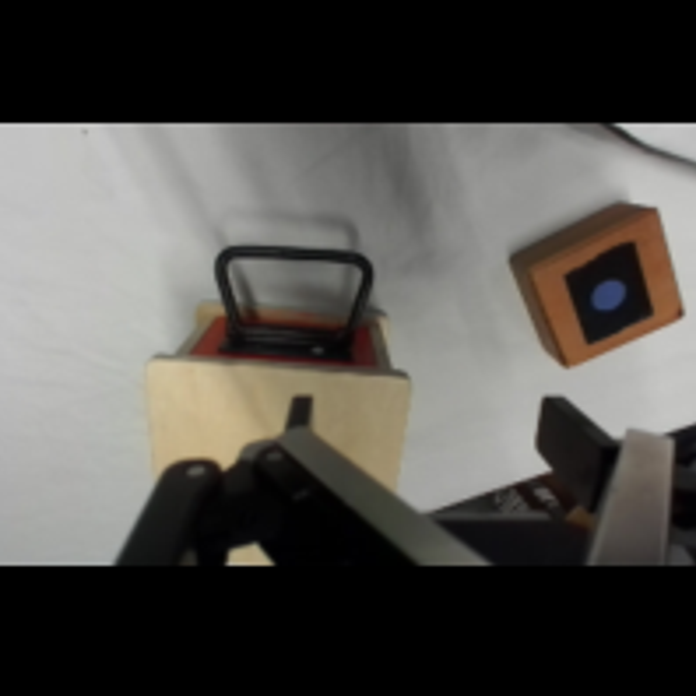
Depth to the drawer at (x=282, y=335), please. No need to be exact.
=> Approx. 28 cm
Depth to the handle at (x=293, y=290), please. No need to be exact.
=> Approx. 33 cm
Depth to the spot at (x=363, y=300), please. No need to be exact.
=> Approx. 28 cm
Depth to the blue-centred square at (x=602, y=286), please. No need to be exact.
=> Approx. 30 cm
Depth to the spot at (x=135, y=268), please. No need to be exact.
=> Approx. 32 cm
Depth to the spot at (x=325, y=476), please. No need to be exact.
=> Approx. 9 cm
